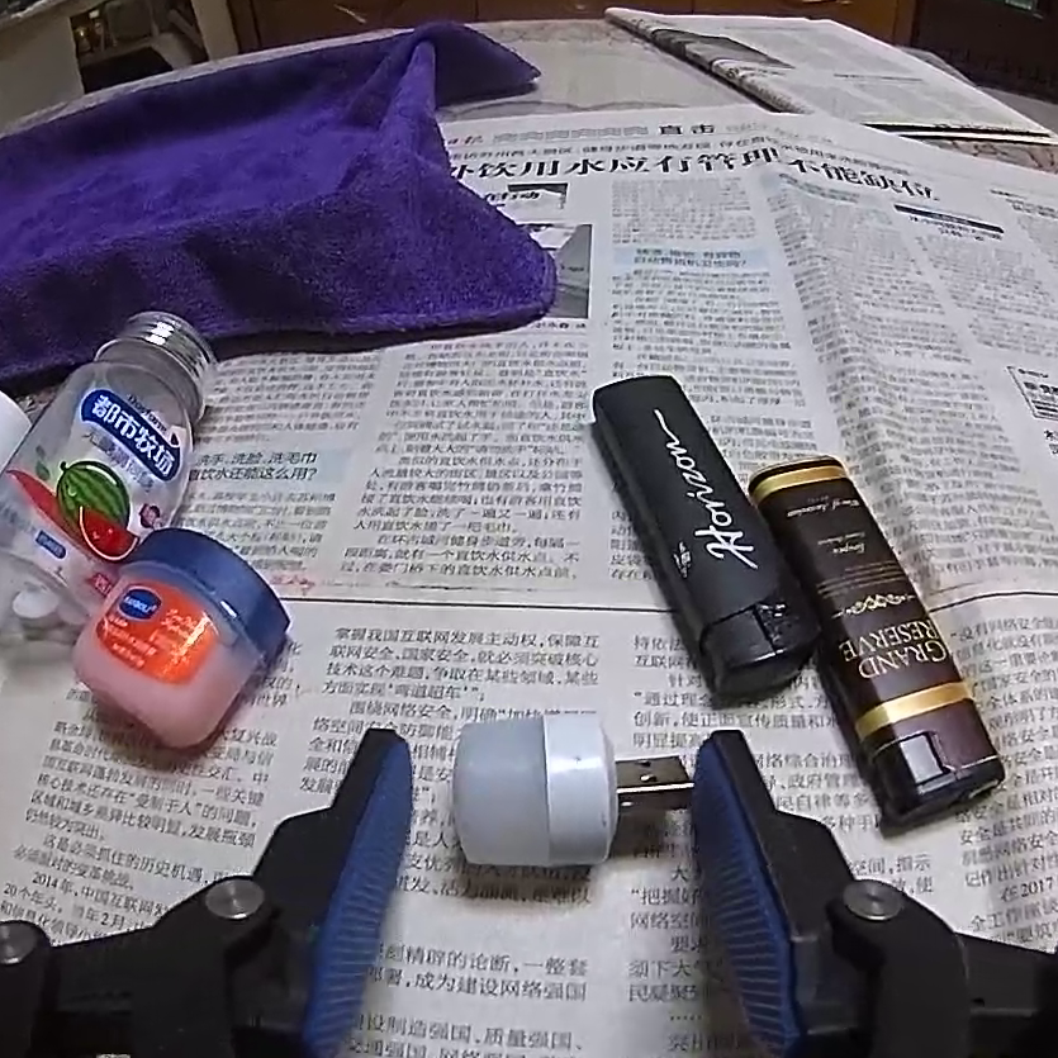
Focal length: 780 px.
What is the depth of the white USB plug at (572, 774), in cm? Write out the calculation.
Real size ≈ 2.3 cm
Edges: (572, 712), (572, 867)
Size in pixels = 867 − 712 = 155 px
Distance from the camera = focal length × real size / size in pixels = 780 × 2.3 / 155 = 11.6 cm
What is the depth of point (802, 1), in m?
1.604
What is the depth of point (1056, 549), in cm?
15.2
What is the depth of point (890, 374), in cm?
19.2
